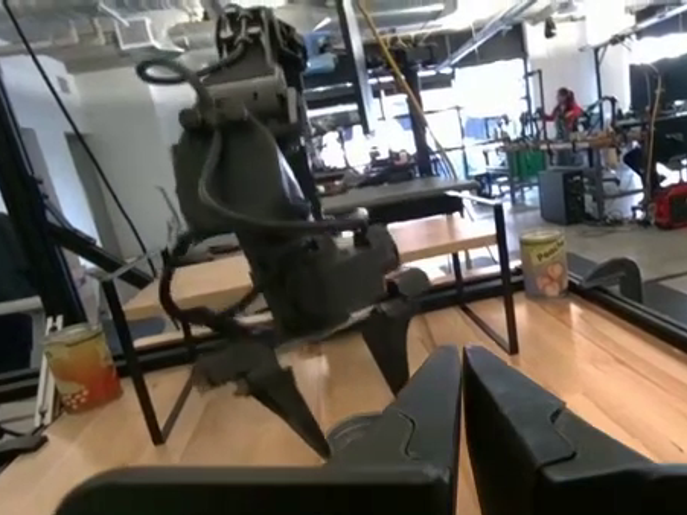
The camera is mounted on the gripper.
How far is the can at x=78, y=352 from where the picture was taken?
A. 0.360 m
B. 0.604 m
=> B
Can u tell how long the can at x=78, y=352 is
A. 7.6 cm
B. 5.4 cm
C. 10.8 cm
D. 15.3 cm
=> C
